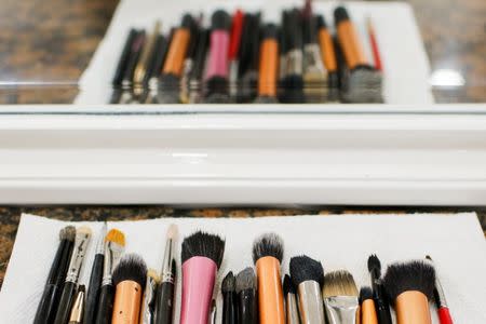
The estimated depth of the brush bristle at (x=409, y=279) from the camera is 71.6 cm.
From the viewpoint of this photo, pixel (x=151, y=228) is 77.4 cm away.
Measured in 3D, the distance from the brush bristle at (x=409, y=279) to pixel (x=172, y=213) is 22.6 cm.
